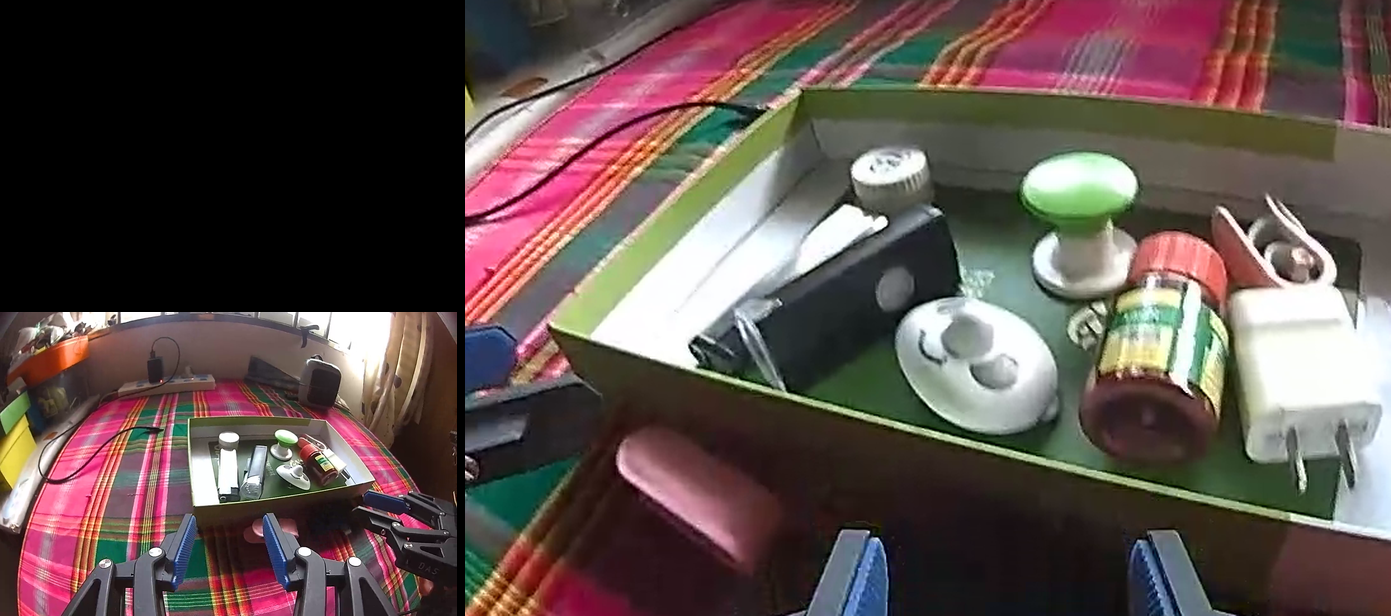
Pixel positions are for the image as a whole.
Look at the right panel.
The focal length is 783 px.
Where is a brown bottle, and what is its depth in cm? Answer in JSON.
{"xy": [1158, 368], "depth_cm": 16.7}
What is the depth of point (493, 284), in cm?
29.9
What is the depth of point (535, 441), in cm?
14.9
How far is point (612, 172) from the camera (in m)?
0.350
